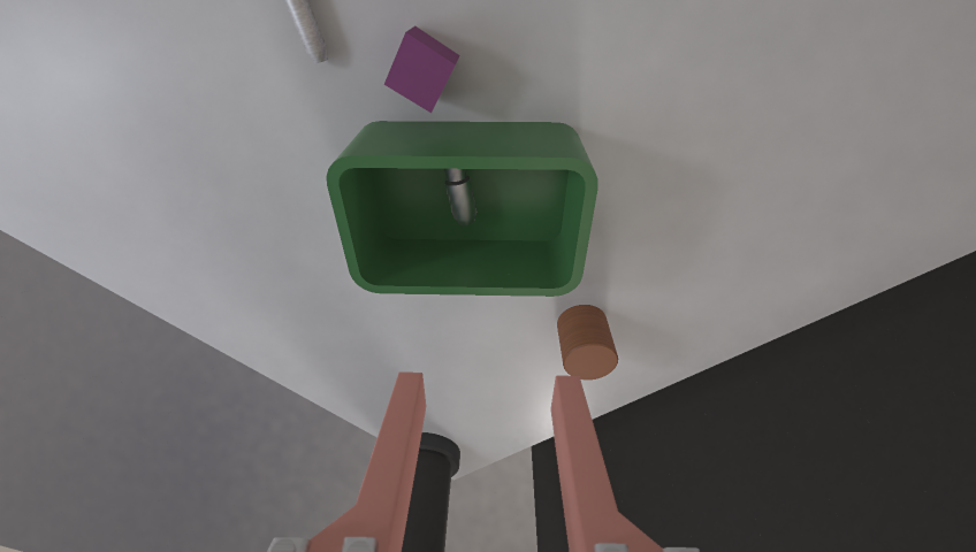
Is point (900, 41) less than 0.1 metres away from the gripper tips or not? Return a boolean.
false
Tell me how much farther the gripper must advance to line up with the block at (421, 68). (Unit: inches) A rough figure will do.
Close to 7 inches.
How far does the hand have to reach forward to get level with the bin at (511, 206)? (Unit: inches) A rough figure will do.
Roughly 8 inches.
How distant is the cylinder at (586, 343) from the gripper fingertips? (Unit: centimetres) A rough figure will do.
approx 22 centimetres
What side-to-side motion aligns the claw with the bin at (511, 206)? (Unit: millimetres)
My estimate is 14 millimetres to the right.
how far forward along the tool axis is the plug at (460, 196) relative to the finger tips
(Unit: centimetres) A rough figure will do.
Roughly 18 centimetres ahead of the tips.
